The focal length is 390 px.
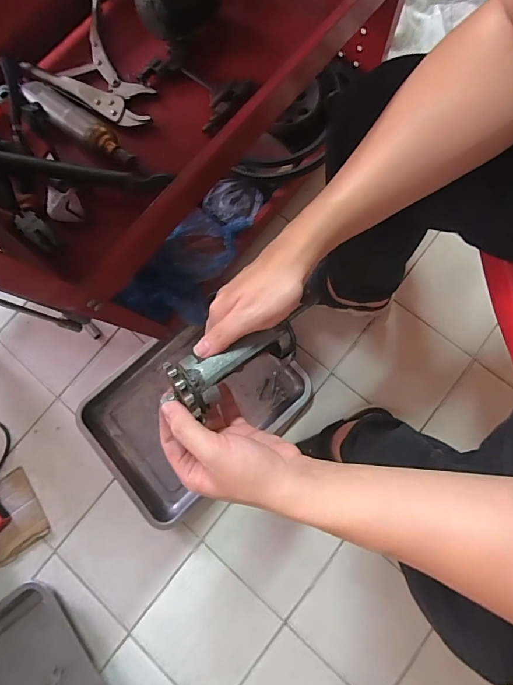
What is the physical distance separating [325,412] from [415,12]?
91.2cm

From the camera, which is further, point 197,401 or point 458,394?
point 458,394

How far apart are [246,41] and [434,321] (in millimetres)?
601

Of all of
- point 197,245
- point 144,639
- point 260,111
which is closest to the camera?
point 260,111

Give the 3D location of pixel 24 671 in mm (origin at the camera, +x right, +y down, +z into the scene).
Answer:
(-399, 558, 763)

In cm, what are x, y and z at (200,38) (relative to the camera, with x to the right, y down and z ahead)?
(-7.5, -40.4, 47.5)

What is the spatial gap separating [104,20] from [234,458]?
0.602 m

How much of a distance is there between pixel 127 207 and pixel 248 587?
68.6cm

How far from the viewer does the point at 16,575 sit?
2.540 ft

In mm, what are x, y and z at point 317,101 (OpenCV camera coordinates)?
(118, -468, 704)

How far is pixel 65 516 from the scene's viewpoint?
79.0 centimetres

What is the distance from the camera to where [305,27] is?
512 mm

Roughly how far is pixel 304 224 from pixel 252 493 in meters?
0.207

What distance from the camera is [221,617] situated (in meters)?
0.758

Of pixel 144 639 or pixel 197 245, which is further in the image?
pixel 144 639

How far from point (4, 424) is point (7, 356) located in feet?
0.436

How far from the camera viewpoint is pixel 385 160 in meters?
0.281

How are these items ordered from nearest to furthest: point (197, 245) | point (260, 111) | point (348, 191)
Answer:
point (348, 191)
point (260, 111)
point (197, 245)

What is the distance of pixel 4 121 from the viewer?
50.0cm

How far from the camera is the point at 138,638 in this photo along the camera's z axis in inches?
30.00

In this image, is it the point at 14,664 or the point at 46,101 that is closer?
the point at 46,101

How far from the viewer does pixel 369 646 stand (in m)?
0.751

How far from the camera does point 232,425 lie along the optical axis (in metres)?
0.373
